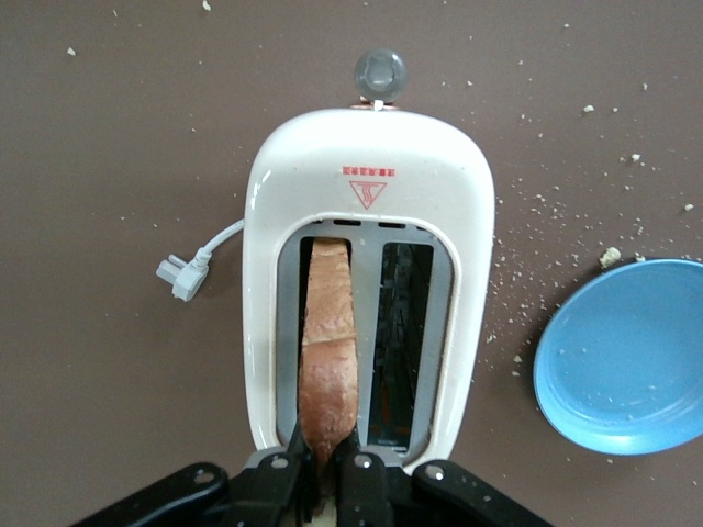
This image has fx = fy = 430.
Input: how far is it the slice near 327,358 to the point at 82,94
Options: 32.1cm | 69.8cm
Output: 32.1cm
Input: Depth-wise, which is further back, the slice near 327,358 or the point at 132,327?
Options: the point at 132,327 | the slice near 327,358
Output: the point at 132,327
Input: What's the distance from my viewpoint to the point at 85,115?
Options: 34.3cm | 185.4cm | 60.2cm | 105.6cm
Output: 34.3cm
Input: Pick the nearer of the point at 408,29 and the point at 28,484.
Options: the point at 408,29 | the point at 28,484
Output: the point at 408,29
